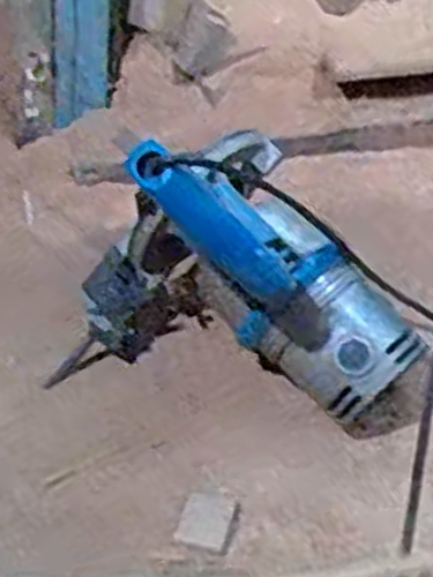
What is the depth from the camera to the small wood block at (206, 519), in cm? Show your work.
Edge pixels: (217, 492), (198, 549)
Actual size across the view: about 4.4 cm
Apparent size = sqrt((217 - 198)^2 + (549 - 492)^2) = 60 px
Focal length: about 920 px
Distance from the camera = focal length * actual size / apparent size = 920 * 4.4 / 60 = 67.5 cm
